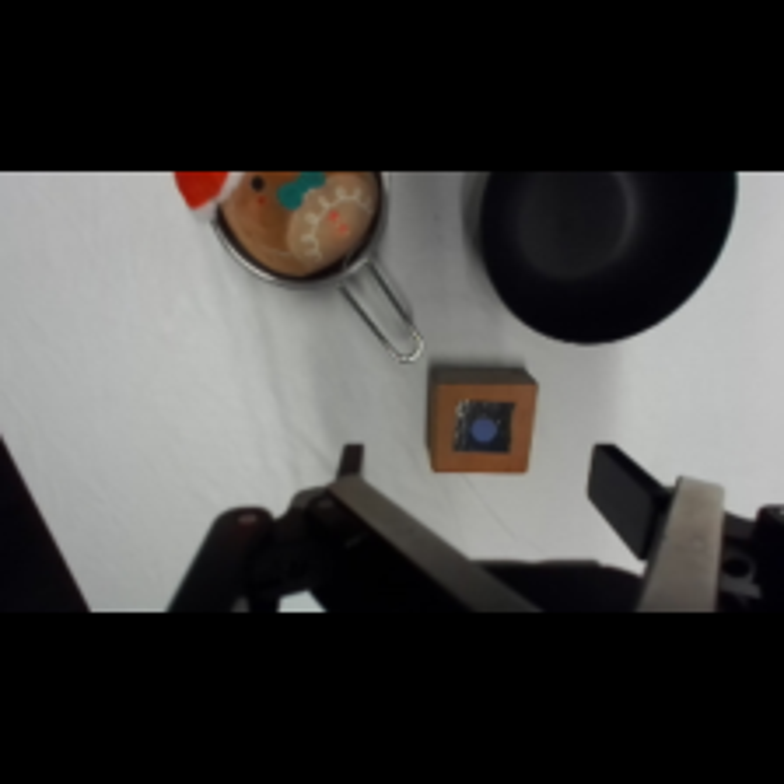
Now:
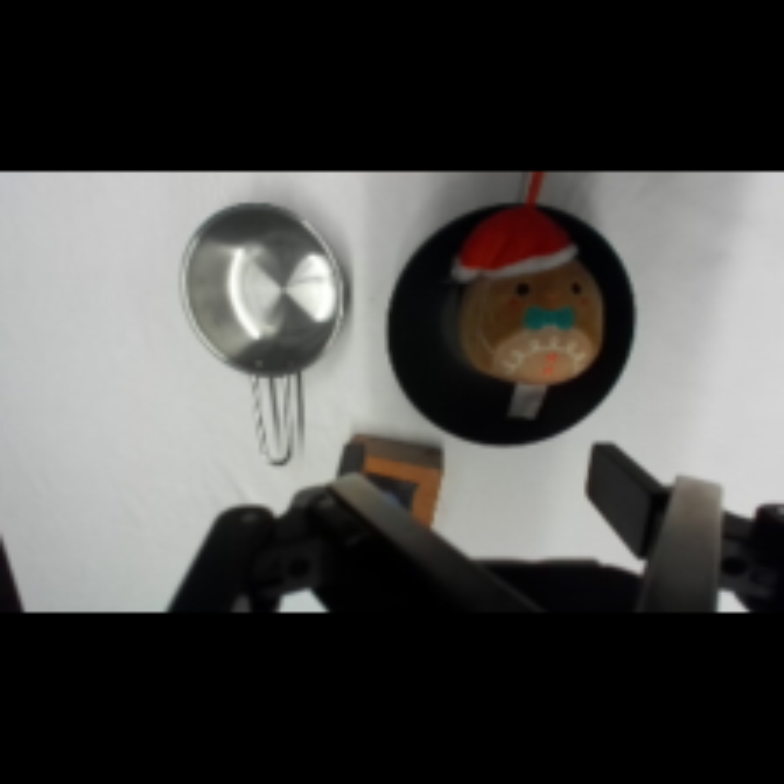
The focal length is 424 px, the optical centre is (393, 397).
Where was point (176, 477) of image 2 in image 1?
[247, 450]
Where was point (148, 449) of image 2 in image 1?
[213, 426]
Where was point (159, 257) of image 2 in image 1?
hidden
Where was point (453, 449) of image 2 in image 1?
[535, 366]
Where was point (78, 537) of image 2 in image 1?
[148, 534]
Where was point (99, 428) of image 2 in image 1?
[156, 413]
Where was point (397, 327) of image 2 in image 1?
[486, 233]
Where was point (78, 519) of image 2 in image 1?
[146, 515]
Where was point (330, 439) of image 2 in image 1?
[407, 378]
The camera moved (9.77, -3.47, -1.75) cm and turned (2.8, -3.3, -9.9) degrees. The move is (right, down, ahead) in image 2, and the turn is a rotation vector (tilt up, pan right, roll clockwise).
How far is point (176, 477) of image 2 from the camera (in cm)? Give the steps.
In image 1: (247, 450)
Lens distortion: small
Without the rotation = (247, 450) rotated by (-2.8, 3.3, 9.9) degrees = (264, 446)
Parallax in x = 264 - 176 = 88 px
Pixels from centre = 264 - 393 = -129 px
Depth = (focal length * move right - pixels from centre * move ahead) / parallax = (424 * 9.77 - (-129) * (-1.75)) / 88 = (4142.48 - 225.75) / 88 = 3916.73 / 88 = 44.5 cm
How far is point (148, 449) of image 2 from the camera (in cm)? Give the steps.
In image 1: (213, 426)
Lens distortion: small
Without the rotation = (213, 426) rotated by (-2.8, 3.3, 9.9) degrees = (237, 417)
Parallax in x = 237 - 148 = 89 px
Pixels from centre = 237 - 393 = -156 px
Depth = (focal length * move right - pixels from centre * move ahead) / parallax = (424 * 9.77 - (-156) * (-1.75)) / 89 = (4142.48 - 273) / 89 = 3869.48 / 89 = 43.5 cm
